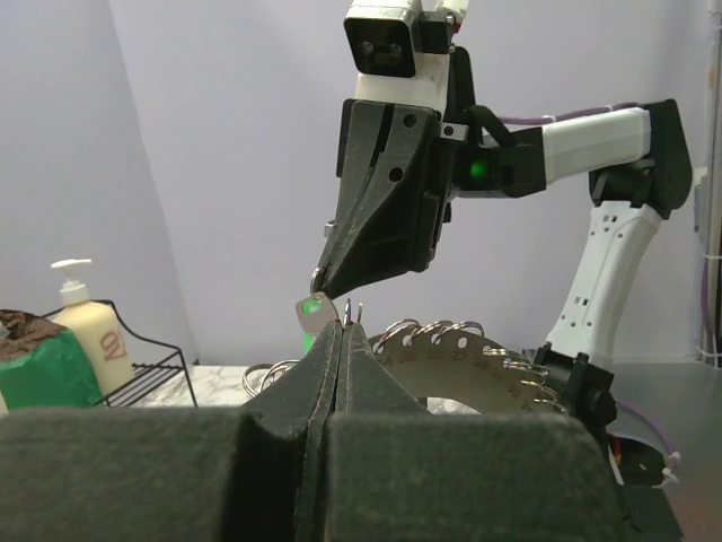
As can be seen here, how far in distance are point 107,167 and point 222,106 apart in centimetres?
24.7

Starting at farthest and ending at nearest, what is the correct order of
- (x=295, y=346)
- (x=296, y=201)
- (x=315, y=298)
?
(x=295, y=346) > (x=296, y=201) > (x=315, y=298)

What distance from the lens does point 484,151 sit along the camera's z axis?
354 millimetres

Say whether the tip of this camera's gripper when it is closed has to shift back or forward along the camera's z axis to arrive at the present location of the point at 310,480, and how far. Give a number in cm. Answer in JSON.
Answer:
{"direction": "back", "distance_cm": 9.6}

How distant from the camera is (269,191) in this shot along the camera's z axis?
2.948 ft

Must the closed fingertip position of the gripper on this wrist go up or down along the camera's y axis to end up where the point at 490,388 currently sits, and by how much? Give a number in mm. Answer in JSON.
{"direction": "down", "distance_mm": 26}

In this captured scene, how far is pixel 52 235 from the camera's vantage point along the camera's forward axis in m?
0.721

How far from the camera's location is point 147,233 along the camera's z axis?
36.29 inches

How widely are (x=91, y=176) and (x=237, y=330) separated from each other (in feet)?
1.406

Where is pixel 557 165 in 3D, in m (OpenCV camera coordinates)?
(0.179, -0.103, 0.406)

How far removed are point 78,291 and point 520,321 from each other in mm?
727

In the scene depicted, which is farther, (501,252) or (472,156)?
(501,252)

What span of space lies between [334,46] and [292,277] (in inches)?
17.72

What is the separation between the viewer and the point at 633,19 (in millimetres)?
666

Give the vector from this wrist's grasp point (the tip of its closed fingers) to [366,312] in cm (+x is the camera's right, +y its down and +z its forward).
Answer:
(1.1, 5.5, 76.1)

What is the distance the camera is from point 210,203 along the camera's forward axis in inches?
37.04

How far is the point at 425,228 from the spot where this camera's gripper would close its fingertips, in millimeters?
146

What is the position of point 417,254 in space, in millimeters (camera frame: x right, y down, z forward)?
(35, -14, 285)

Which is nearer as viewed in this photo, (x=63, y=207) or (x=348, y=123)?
(x=348, y=123)

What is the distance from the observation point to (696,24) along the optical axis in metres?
0.649

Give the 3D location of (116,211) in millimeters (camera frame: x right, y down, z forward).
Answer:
(-479, -125, 849)

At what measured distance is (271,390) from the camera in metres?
0.088

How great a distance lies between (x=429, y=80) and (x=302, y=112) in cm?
62.2

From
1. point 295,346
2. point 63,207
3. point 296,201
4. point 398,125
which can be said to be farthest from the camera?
point 295,346

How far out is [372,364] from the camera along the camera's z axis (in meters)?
0.104

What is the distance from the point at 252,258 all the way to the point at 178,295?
21.2 centimetres

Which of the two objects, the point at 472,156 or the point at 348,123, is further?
the point at 472,156
